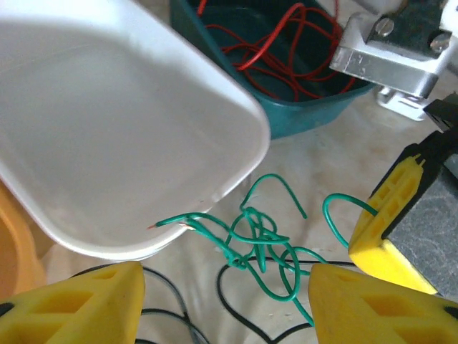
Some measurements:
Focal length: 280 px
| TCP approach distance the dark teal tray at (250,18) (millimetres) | 375 |
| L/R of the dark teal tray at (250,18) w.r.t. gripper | right |
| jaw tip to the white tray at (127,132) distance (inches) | 7.6 |
